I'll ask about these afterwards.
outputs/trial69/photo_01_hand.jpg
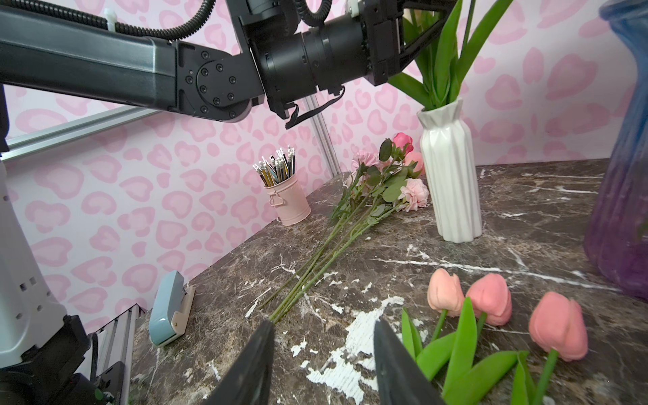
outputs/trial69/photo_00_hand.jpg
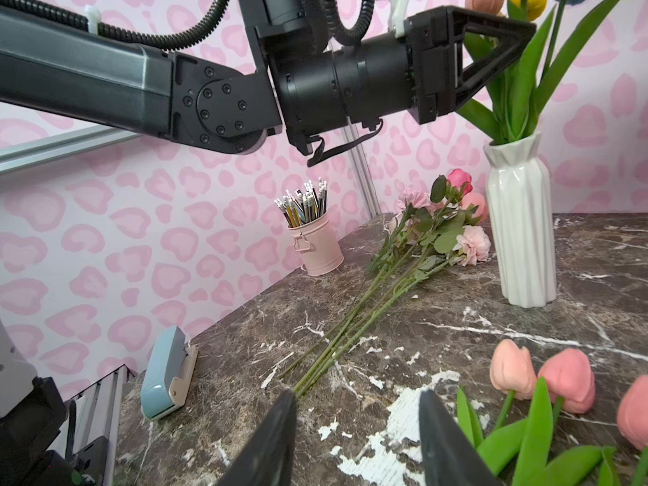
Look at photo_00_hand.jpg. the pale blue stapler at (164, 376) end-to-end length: 14.0 cm
